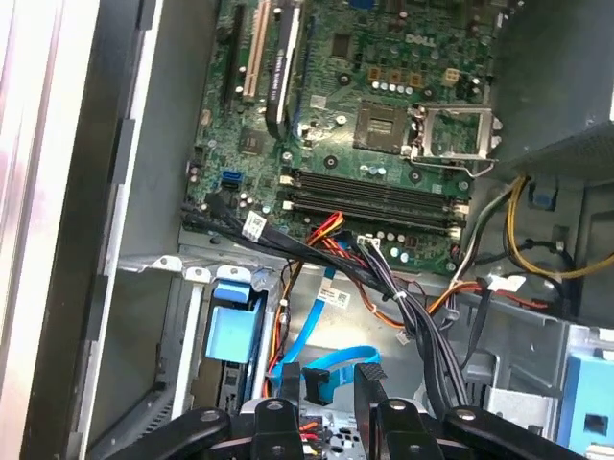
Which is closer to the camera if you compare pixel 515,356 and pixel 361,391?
pixel 361,391
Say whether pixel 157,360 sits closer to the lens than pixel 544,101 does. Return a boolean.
false
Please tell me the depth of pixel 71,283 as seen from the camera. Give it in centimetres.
17.5cm
